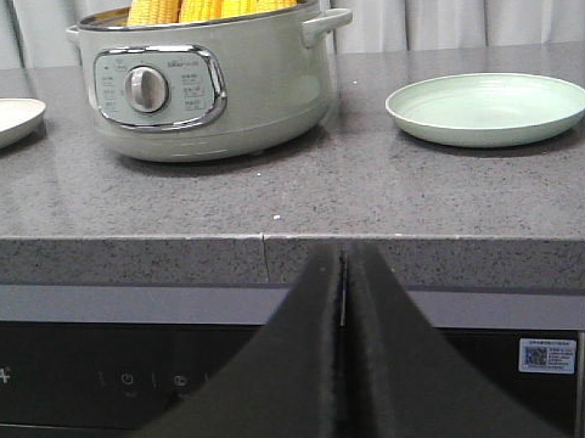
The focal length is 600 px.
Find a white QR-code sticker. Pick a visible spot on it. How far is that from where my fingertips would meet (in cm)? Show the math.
Where the fingertips would meet: at (346, 288), depth ≈ 12.0 cm
White QR-code sticker: at (547, 355), depth ≈ 44.5 cm
Ahead = object depth - fingertip depth = 44.5 - 12.0 = 32.5 cm
Right of the fingertips ≈ 14.8 cm
Down from the fingertips ≈ 13.0 cm
Straight-line distance = √(ahead² + right² + down²) = √(32.5² + 14.8² + 13.0²) = 38.0 cm
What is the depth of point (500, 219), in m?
0.423
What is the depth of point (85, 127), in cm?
72.4
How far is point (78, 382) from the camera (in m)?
0.520
